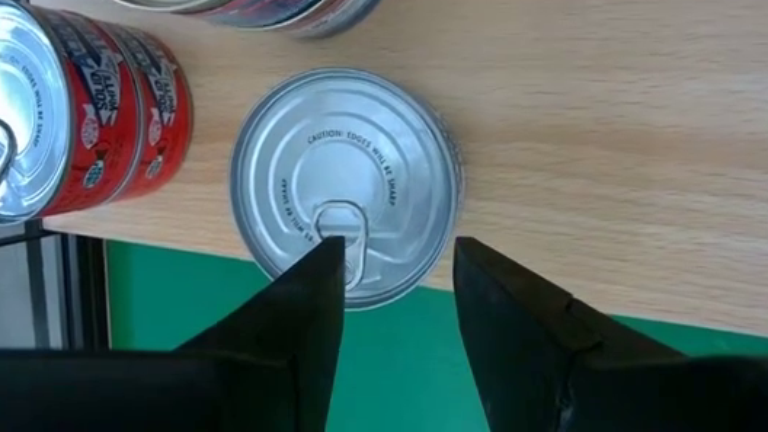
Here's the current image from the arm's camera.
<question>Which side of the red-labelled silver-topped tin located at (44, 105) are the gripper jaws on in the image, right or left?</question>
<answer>right</answer>
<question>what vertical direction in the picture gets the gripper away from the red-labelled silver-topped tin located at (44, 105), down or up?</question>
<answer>down</answer>
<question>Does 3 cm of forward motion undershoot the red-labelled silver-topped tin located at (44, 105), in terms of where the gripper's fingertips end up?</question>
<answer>yep</answer>
